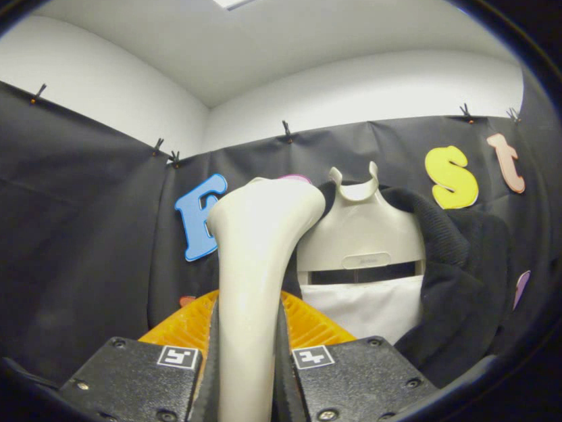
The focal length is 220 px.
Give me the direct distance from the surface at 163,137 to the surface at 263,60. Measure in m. 1.00 m.
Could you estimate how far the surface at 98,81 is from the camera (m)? 0.68 m.
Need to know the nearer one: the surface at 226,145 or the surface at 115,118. The surface at 115,118.
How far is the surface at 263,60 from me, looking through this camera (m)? 1.25 m.
